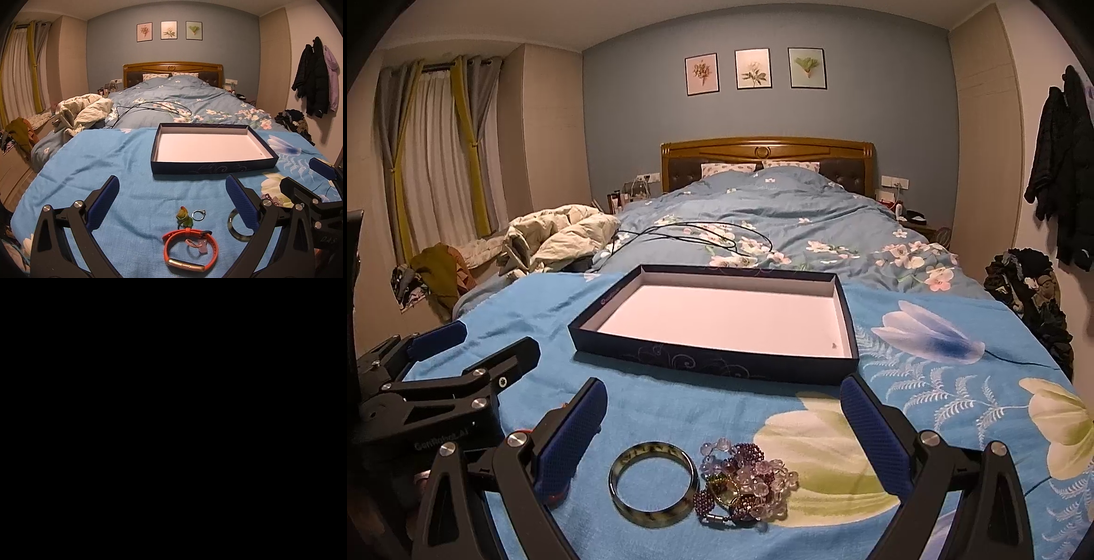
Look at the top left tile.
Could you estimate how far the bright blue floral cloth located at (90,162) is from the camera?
Maybe 10.4 in.
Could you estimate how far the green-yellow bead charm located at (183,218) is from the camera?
Maybe 6.2 in.
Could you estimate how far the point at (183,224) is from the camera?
Maybe 6.2 in.
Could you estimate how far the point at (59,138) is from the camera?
Maybe 22.6 in.
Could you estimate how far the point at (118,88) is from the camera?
Maybe 92.9 in.
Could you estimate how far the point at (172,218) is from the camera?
Maybe 6.7 in.
